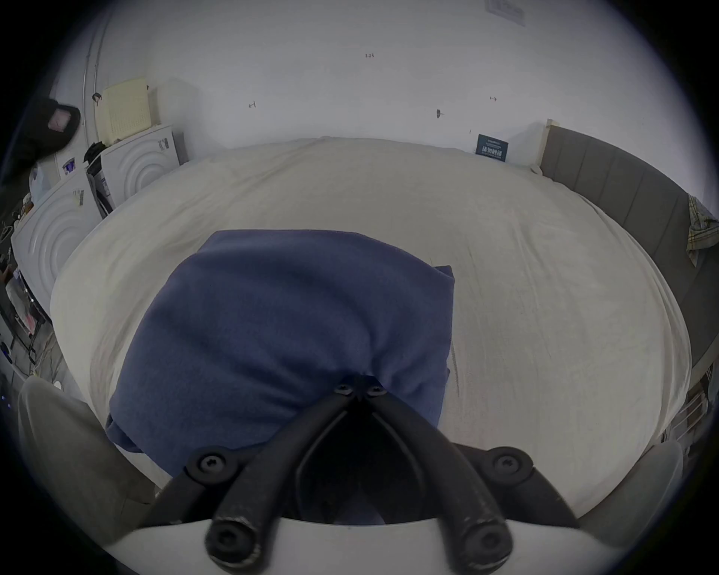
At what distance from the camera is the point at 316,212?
0.260 m

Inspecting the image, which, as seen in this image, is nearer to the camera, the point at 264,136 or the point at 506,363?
the point at 506,363

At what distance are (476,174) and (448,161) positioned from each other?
0.129 meters

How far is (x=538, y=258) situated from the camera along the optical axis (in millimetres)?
208

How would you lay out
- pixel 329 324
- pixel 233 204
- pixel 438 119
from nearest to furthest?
pixel 329 324 → pixel 233 204 → pixel 438 119

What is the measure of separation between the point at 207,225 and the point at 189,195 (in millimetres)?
230

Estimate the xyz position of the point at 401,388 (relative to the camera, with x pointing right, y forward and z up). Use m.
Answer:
(0.022, 0.104, -0.053)

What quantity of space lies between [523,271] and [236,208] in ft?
1.303

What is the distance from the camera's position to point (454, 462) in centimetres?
4.4

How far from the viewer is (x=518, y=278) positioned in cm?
18.4

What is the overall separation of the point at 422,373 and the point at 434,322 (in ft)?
0.095

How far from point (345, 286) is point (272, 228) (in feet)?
0.566

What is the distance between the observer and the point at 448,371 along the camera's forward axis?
12.4cm

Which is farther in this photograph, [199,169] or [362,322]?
[199,169]

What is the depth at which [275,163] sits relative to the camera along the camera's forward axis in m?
0.458

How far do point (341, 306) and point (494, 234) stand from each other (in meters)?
0.241

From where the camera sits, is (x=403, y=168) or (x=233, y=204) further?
(x=403, y=168)

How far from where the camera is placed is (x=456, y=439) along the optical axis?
9.4 centimetres

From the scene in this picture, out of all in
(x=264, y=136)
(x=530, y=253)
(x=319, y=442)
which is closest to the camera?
(x=319, y=442)

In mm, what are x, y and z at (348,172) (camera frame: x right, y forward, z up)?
(-22, 383, 230)

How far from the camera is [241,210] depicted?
27.3cm

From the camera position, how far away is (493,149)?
80.8cm

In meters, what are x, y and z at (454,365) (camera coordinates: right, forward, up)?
(0.064, 0.128, -0.053)
